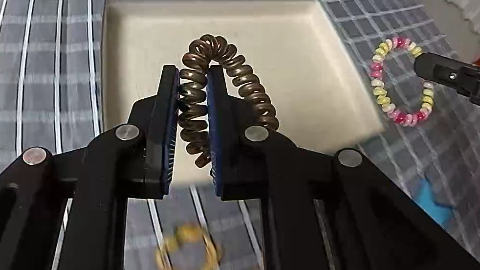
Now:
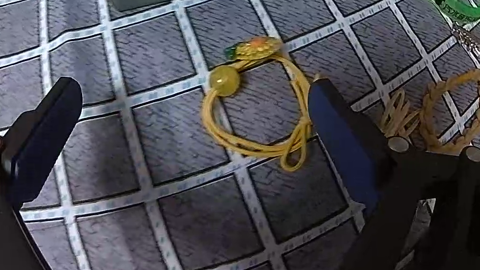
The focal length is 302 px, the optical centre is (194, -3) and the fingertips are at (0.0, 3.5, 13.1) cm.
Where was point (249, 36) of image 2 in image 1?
[187, 218]
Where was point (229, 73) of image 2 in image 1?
[173, 239]
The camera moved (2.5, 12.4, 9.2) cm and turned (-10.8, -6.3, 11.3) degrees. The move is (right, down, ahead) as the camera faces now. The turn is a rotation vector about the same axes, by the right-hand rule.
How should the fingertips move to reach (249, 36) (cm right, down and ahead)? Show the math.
Same point in image 1: (187, 218)
Lens distortion: too large to triangulate
Depth ≈ 14.5 cm
Right of the camera = (x - centre x) · depth / focal length = (249 - 194) · 14.5 / 302 = 2.6 cm
Down from the camera = (y - centre y) · depth / focal length = (36 - (-3)) · 14.5 / 302 = 1.9 cm
Offset = (right, down, depth) - fingertips = (2.6, 1.9, 14.5) - (0.0, 3.5, 13.1) = (2.6, -1.6, 1.4) cm
If I closed now, would that point be between the fingertips? no
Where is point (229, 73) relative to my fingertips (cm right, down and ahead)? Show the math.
Same point in image 1: (173, 239)
Lens distortion: too large to triangulate
Depth ≈ 12.5 cm
Right of the camera = (x - centre x) · depth / focal length = (229 - 194) · 12.5 / 302 = 1.4 cm
Down from the camera = (y - centre y) · depth / focal length = (73 - (-3)) · 12.5 / 302 = 3.1 cm
Offset = (right, down, depth) - fingertips = (1.4, 3.1, 12.5) - (0.0, 3.5, 13.1) = (1.4, -0.4, -0.6) cm
If I closed now, would that point be between the fingertips? yes
